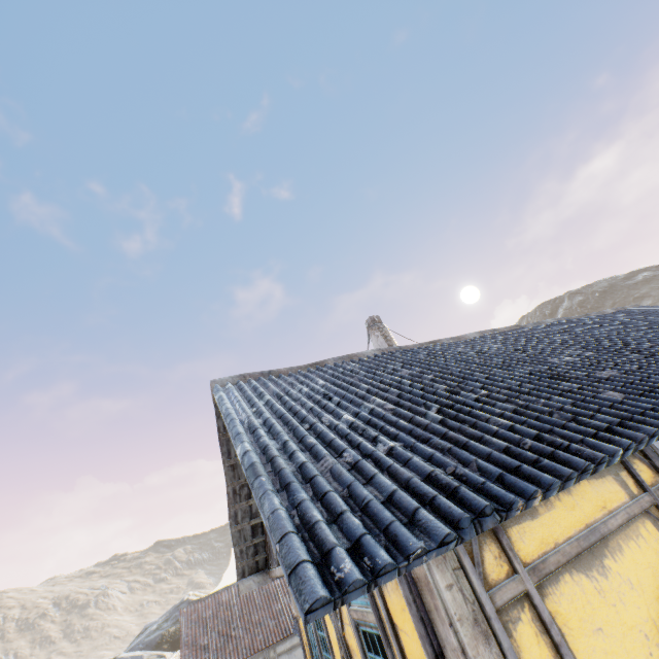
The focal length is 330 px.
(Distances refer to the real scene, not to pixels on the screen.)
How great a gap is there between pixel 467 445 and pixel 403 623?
4.77ft

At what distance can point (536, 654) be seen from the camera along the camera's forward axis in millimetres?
2123

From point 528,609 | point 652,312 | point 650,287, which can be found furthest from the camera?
point 650,287

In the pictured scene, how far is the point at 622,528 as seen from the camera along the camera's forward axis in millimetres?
2816

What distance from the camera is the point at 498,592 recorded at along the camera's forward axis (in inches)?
88.7

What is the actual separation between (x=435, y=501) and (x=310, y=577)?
0.91 metres

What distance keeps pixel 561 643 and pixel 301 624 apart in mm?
5412

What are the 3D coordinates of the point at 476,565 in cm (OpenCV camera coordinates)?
(105, 168, 235)

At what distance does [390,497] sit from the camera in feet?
7.13

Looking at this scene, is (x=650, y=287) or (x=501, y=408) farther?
(x=650, y=287)

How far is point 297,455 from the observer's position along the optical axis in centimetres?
286

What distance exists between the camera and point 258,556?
679 cm

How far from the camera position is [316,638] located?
4.98m

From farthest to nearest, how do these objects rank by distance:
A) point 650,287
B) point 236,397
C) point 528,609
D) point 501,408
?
1. point 650,287
2. point 236,397
3. point 501,408
4. point 528,609

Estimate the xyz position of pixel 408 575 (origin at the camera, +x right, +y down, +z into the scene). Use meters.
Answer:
(0.58, 1.79, 2.41)

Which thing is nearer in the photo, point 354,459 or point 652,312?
point 354,459

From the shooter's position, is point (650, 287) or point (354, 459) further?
point (650, 287)

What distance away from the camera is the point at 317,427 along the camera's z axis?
11.1 ft

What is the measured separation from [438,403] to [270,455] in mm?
2045

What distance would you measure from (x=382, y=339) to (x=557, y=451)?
9.20m

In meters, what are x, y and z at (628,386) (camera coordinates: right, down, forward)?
(3.39, 0.65, 3.73)

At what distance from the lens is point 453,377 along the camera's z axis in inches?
184

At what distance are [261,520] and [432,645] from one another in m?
5.17
